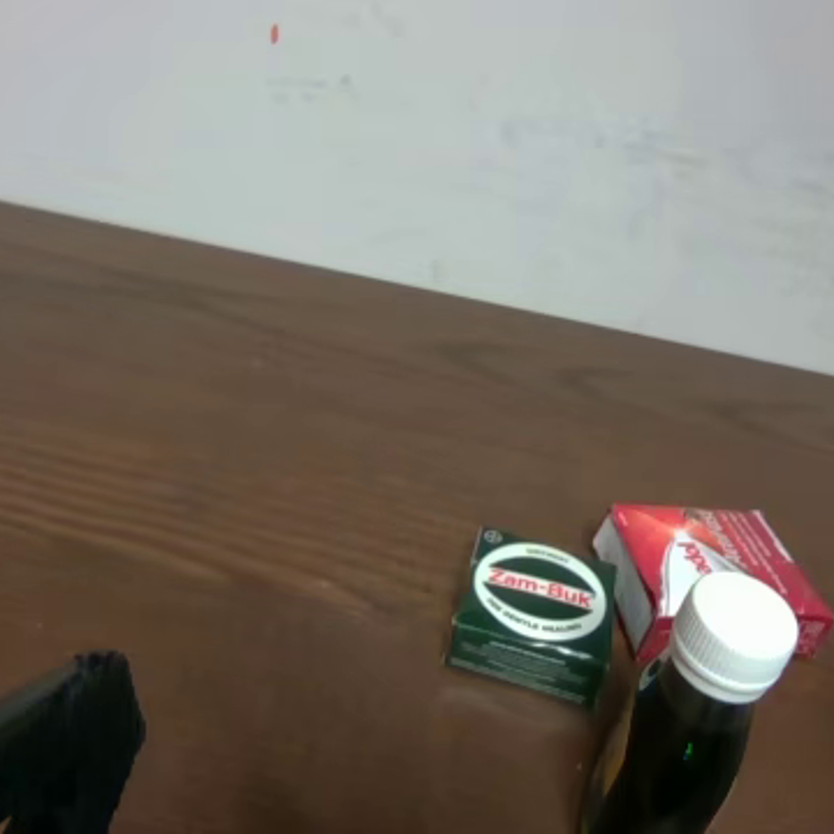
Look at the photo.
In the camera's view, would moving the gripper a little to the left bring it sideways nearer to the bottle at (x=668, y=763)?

No

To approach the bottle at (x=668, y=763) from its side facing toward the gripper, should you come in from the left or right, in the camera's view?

Left

